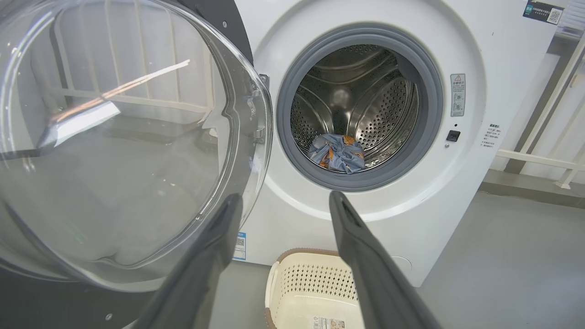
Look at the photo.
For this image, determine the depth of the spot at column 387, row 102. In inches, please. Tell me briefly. About 25.4 inches from the camera.
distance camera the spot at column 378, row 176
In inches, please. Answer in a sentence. The depth is 18.8 inches.
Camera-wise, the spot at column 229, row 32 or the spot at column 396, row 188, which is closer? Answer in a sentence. Pretty sure it's the spot at column 229, row 32.
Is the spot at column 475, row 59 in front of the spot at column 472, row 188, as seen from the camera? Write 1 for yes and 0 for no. 1
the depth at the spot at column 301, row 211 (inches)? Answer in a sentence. The depth is 19.8 inches.
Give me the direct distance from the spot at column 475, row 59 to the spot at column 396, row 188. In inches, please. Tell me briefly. Straight line: 10.6 inches.
